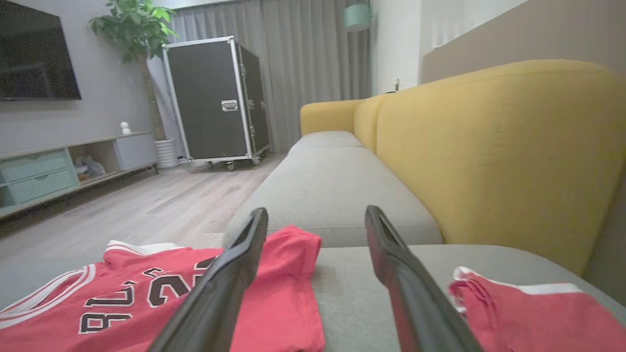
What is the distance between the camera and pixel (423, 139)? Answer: Looks like 74.1cm.
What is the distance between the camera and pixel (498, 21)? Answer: Looks like 82.2cm.
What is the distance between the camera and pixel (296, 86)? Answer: Looks like 336.0cm.
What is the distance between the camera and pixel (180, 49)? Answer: Looks like 227.1cm.
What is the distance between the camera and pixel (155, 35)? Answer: Looks like 258.0cm.
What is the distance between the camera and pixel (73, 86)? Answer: Looks like 205.4cm.
